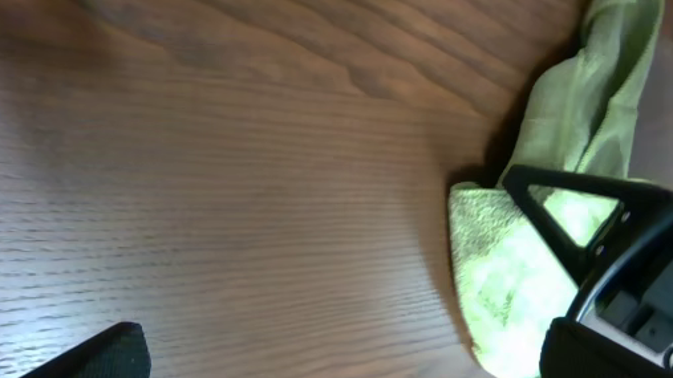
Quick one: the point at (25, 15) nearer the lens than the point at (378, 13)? Yes
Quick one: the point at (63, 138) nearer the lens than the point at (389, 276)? Yes
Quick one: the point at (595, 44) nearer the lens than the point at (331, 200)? No
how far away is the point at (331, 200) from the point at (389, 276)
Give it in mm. About 72 millimeters
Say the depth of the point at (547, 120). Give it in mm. About 266 millimeters
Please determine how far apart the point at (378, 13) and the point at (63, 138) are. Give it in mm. About 142 millimeters
